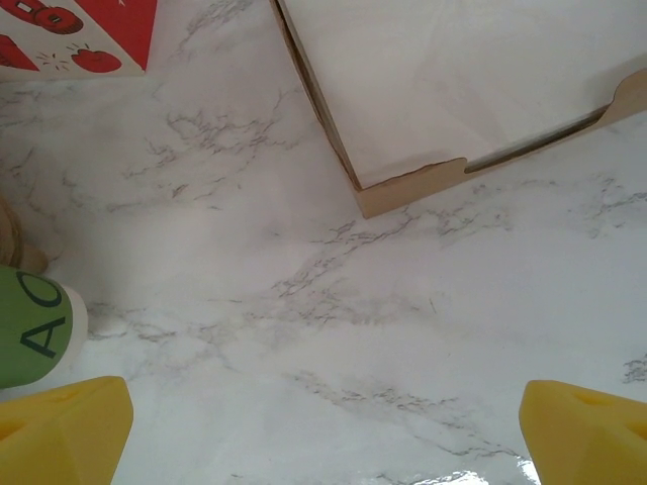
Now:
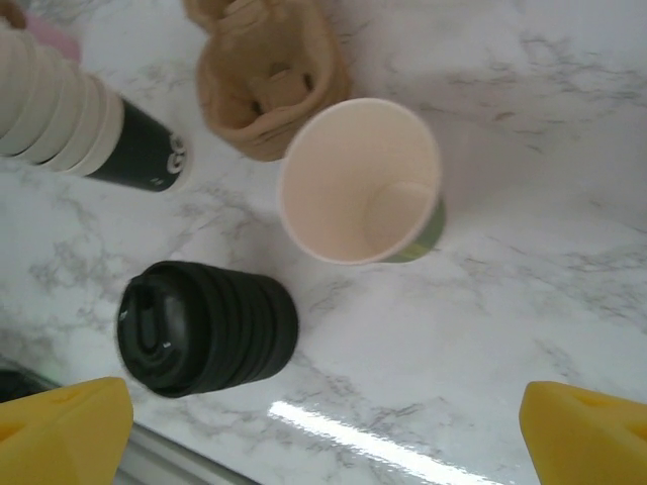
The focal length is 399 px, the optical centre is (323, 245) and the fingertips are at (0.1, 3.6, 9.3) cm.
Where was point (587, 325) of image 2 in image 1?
[313, 339]
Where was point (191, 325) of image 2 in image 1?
out of view
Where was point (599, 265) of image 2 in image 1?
[299, 283]
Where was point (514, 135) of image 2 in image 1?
[194, 203]
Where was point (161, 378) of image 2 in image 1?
out of view
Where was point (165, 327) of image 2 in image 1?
out of view
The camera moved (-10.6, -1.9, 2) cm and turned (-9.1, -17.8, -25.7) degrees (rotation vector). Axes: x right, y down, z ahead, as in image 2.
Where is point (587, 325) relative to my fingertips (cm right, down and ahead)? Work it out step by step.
Match in image 1: (313, 339)
Lens distortion: small
With the camera's turn undone = (313, 339) rotated by (9.1, 17.8, 25.7) degrees = (408, 291)
Parallax in x = 408 − 587 = -179 px
Pixels from centre = 408 − 323 = 85 px
Depth = (focal length × move right − pixels from centre × move ahead) ÷ parallax = (399 × (-10.6) − 85 × 2) ÷ (-179) = (-4229.4 − 170) ÷ (-179) = -4399.4 ÷ (-179) = 24.6 cm
Right of the camera ≈ 16.5 cm
Down from the camera ≈ 5.0 cm
From the fingertips = (right, down, depth) − fingertips = (16.5, 5.0, 24.6) − (0.1, 3.6, 9.3) = (16.4, 1.4, 15.3) cm
Would the fingertips close on that exact spot? no
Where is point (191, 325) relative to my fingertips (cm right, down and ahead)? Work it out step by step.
Match in image 1: out of view, so can't triangulate
Depth ≈ 23.5 cm
Right of the camera = (x − centre x) × depth ÷ focal length = (191 − 323) × 23.5 ÷ 399 = -7.8 cm
Down from the camera = (y − centre y) × depth ÷ focal length = (325 − 245) × 23.5 ÷ 399 = 4.7 cm
From the fingertips = (right, down, depth) − fingertips = (-7.8, 4.7, 23.5) − (0.1, 3.6, 9.3) = (-7.9, 1.1, 14.2) cm
Would the fingertips close on that exact spot? no
